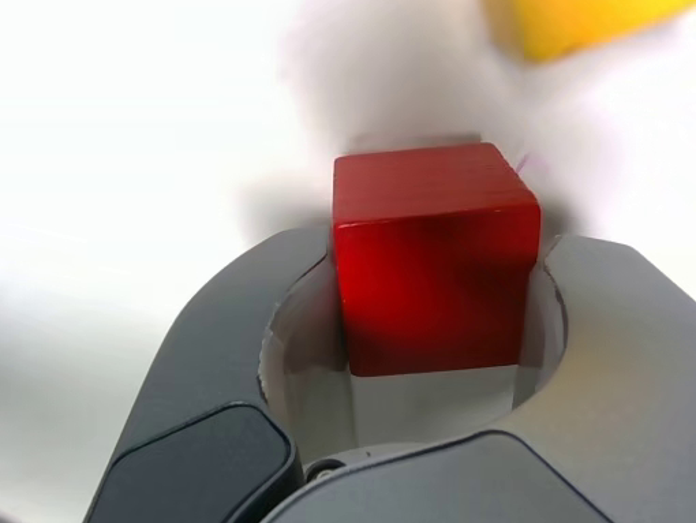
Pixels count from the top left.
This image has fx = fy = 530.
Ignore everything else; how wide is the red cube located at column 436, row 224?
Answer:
The estimated width of the red cube located at column 436, row 224 is 3.9 cm.
